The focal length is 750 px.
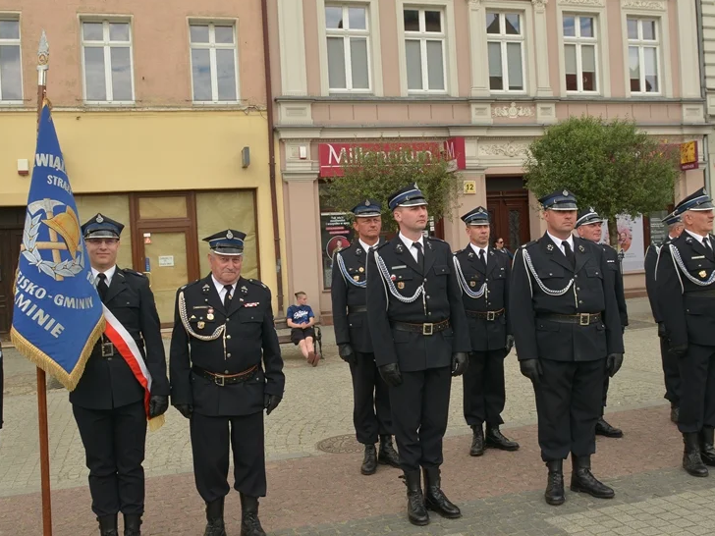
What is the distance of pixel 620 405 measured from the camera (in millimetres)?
8269

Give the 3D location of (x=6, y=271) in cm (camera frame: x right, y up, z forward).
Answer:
(-751, -7, 1612)

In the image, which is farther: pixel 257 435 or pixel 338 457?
pixel 338 457

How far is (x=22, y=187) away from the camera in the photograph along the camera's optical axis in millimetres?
15520

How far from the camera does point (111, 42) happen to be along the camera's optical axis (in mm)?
16209

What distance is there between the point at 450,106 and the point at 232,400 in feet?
47.1

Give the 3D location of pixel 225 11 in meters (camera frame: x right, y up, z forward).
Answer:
(-2.93, 5.69, 16.69)

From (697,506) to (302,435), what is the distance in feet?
12.5

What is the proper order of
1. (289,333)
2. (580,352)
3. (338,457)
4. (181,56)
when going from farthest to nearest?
(181,56)
(289,333)
(338,457)
(580,352)

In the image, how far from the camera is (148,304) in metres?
4.89

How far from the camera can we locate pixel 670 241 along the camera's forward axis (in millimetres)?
6273

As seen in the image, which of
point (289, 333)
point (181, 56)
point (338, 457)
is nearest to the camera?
point (338, 457)

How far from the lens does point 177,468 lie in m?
6.64

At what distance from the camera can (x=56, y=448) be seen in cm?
760

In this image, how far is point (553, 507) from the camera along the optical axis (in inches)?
207

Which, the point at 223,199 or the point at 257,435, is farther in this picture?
the point at 223,199

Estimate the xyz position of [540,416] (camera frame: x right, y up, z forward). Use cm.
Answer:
(136, -111, 561)

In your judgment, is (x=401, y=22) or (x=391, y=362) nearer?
(x=391, y=362)

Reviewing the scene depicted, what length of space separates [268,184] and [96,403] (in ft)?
41.1

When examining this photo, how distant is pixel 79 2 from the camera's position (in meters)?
15.8

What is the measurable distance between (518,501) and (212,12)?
46.1 ft

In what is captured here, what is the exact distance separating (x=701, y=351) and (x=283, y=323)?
878cm

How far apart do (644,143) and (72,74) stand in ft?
38.8
